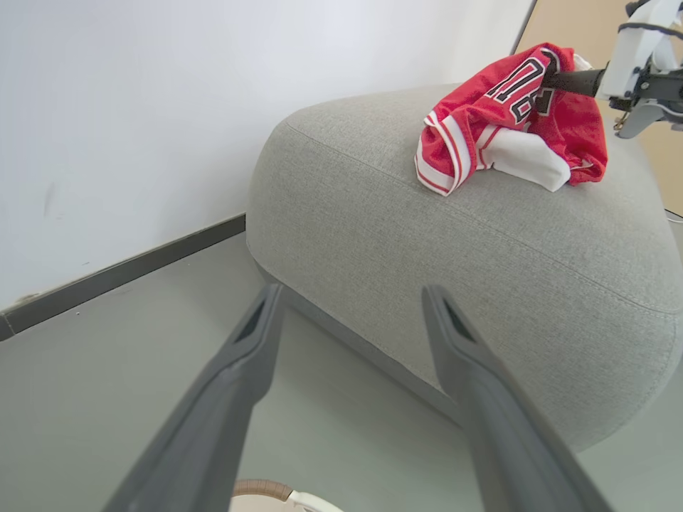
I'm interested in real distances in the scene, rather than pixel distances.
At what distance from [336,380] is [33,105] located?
0.54 meters

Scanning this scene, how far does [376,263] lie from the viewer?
413mm

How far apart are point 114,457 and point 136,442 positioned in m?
0.03

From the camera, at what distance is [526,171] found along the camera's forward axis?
35.4cm

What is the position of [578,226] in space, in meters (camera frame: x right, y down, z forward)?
(0.241, -0.030, 0.337)

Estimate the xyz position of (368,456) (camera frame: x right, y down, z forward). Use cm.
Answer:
(3.8, 28.4, 46.9)

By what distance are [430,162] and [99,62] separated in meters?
0.42

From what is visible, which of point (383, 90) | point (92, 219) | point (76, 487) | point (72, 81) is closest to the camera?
point (76, 487)

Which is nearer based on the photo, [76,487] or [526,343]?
[526,343]

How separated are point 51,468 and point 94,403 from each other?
0.285ft

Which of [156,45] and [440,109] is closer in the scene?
[440,109]

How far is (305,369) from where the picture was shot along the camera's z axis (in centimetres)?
56.4

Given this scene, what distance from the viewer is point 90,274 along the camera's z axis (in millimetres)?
577

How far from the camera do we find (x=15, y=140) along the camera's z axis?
0.41m

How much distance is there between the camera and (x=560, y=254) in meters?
0.32

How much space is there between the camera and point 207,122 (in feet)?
1.97

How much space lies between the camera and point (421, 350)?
424mm

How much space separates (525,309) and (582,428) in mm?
154

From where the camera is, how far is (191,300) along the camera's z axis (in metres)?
0.63

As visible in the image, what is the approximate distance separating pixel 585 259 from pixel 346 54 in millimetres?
662

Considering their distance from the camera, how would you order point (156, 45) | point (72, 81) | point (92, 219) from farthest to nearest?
point (92, 219)
point (156, 45)
point (72, 81)

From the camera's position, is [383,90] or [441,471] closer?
[441,471]

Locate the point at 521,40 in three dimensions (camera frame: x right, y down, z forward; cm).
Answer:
(83.5, -100.4, 157.0)
